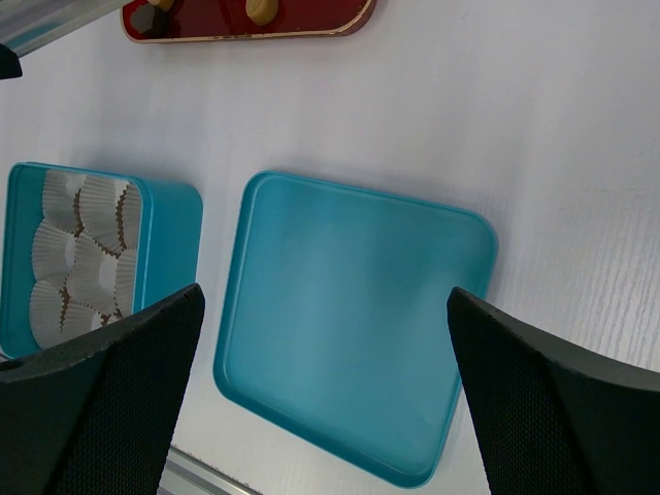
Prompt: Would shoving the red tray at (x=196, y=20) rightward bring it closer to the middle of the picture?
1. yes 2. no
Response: 1. yes

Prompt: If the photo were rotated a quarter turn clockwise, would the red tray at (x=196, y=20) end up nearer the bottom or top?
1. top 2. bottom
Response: 1. top

